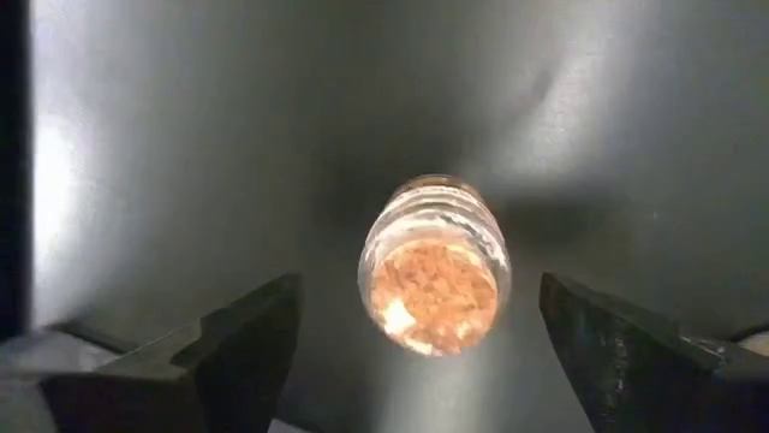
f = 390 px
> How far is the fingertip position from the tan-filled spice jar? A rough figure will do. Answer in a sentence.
It measures 23 millimeters.
